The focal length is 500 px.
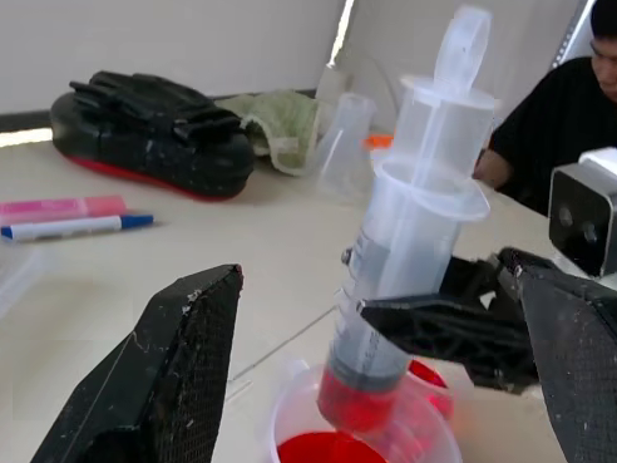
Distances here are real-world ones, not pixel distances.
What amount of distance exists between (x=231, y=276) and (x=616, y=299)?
67 mm

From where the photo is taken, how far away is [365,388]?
0.22 metres

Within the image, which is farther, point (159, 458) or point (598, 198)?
point (598, 198)

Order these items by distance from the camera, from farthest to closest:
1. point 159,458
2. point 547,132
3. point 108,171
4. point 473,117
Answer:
1. point 547,132
2. point 108,171
3. point 473,117
4. point 159,458

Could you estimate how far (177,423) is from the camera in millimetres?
68

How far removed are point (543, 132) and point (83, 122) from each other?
977mm

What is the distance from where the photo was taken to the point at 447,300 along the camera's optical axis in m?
0.20

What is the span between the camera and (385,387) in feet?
0.72

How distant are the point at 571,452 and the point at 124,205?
18.54 inches

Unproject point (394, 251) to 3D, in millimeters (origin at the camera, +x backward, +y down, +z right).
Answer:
(-192, 8, 34)

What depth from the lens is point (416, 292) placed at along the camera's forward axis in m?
0.20

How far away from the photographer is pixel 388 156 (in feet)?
0.63

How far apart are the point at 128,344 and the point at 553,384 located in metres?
0.07

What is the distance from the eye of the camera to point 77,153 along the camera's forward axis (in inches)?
21.11

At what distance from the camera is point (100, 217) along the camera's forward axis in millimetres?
467

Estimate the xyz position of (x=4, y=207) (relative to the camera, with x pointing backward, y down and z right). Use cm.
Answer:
(-43.8, -2.0, -26.2)

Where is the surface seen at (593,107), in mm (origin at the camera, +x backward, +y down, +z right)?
(-1009, -262, 600)

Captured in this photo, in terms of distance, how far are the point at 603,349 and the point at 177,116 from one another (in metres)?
0.52

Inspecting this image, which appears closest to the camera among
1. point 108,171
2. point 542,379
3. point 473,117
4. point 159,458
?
point 159,458

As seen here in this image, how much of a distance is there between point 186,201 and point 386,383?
0.38 m

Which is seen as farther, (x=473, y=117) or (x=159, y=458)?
(x=473, y=117)

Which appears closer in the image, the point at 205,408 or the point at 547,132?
the point at 205,408

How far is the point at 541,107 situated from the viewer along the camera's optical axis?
110.9 centimetres
